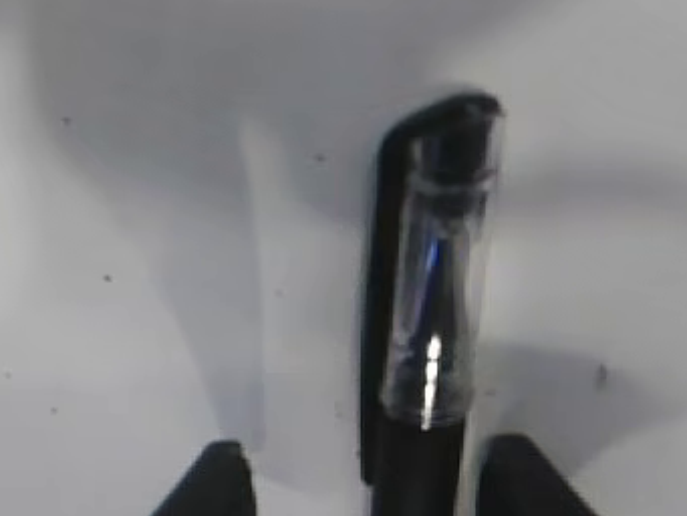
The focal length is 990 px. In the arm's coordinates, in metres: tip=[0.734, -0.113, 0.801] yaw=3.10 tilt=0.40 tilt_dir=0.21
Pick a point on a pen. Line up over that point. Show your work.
Pen: pixel (428, 339)
Where the gripper would land: (361, 466)
Gap right in the image ≈ 0.009 m
Gap up in the image ≈ 0.024 m
Image right, in the arm's axes = (cos(yaw), sin(yaw)) = (cos(3.10), sin(3.10)) = (-0.999, 0.042)
Image up, in the arm's axes = (-sin(yaw), cos(yaw)) = (-0.042, -0.999)
Move = gap right × image right + gap up × image up = 0.009 × (-0.999, 0.042) + 0.024 × (-0.042, -0.999) = (-0.010, -0.024) m
Target = tip + move = (0.734, -0.113) + (-0.010, -0.024) = (0.724, -0.137) m
Distance to move = √((-0.010)² + (-0.024)²) = 0.026 m
Lined up before moving (within 0.02 m)? 0.026 ≥ 0.02, so no
